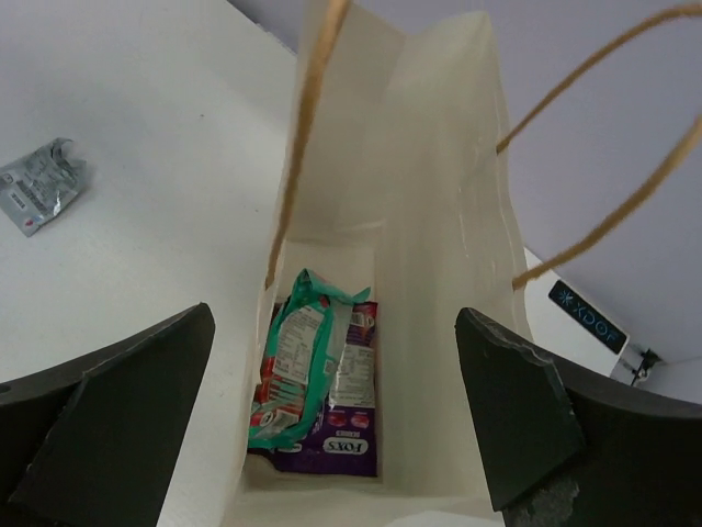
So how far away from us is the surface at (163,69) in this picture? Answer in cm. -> About 56.3 cm
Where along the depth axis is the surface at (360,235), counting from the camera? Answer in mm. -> About 482 mm
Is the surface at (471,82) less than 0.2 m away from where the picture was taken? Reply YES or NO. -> NO
